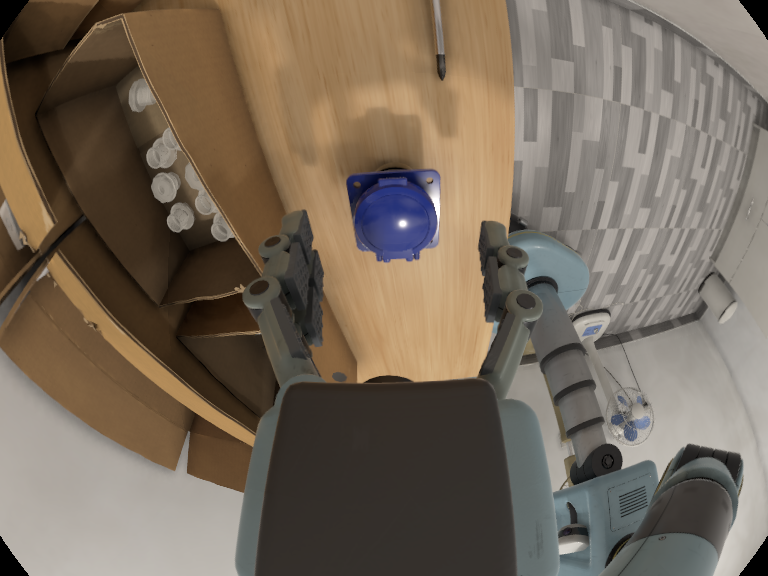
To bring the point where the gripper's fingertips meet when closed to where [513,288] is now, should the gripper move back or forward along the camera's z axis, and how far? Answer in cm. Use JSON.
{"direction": "back", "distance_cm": 4.3}

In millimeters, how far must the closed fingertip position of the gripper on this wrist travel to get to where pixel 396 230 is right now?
21

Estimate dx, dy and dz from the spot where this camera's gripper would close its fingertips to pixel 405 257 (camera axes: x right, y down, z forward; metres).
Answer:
(0.007, 0.004, 0.033)

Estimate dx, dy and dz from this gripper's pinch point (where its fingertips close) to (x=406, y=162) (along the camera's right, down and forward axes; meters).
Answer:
(0.010, -0.073, 0.054)

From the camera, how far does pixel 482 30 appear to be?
4.77 inches

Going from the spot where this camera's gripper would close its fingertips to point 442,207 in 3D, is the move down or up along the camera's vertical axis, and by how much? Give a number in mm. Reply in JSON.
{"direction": "up", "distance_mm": 44}

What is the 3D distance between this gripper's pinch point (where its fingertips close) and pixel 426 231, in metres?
0.028

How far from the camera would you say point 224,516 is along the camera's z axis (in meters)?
0.349

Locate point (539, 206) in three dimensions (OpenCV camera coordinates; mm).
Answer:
(634, -333, 967)

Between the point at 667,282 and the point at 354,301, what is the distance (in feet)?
7.223

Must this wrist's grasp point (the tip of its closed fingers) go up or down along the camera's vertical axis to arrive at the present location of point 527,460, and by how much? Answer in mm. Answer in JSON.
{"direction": "down", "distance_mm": 58}

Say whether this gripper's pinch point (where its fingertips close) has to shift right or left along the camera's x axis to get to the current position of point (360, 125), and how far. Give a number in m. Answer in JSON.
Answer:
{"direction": "left", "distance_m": 0.024}

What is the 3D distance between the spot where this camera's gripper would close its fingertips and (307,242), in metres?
0.047

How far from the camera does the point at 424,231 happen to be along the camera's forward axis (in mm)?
163

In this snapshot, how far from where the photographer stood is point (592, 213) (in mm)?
955

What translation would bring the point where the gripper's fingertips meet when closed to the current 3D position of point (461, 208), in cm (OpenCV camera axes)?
(5.9, -4.4, 7.9)

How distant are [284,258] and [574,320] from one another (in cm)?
179.8

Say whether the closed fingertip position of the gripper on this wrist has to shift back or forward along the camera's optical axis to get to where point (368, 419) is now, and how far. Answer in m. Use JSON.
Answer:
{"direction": "back", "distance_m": 0.111}

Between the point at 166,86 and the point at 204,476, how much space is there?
0.484m

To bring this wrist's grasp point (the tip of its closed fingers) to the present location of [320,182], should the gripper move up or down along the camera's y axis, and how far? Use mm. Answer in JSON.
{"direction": "up", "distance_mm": 62}
